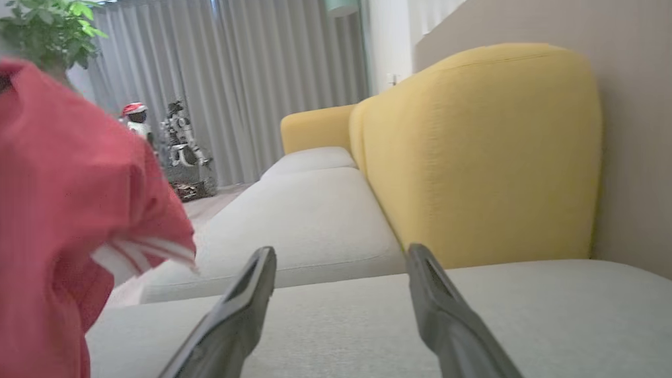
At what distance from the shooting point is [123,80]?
3714mm

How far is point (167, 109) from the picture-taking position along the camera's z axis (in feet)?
11.34

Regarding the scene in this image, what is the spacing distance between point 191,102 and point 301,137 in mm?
1582

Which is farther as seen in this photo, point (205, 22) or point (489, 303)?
point (205, 22)

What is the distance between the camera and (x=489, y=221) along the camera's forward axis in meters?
0.54

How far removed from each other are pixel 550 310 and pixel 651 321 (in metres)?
0.09

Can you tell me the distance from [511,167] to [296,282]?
425 mm

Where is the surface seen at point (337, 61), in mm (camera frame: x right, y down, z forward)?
(15, -1359, 3686)

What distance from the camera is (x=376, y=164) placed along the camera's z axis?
1150 mm

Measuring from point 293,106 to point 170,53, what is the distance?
1.41 metres

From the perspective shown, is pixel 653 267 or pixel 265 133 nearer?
pixel 653 267

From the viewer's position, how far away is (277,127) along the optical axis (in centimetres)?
381.1

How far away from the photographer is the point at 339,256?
2.089 ft

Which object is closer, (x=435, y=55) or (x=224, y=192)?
(x=435, y=55)

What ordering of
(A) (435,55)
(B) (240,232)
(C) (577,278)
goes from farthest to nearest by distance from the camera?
(A) (435,55)
(B) (240,232)
(C) (577,278)

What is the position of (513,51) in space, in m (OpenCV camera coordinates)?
(0.277, -0.213, 0.530)

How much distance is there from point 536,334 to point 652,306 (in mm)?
146

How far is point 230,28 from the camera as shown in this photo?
364.5 cm

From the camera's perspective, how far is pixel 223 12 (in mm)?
3620

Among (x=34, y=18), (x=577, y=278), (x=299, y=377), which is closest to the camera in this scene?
(x=299, y=377)

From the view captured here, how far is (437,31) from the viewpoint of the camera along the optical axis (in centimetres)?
140.1

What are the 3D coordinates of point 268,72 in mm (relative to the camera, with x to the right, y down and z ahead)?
(-729, -1251, 3709)

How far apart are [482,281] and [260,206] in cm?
73.7
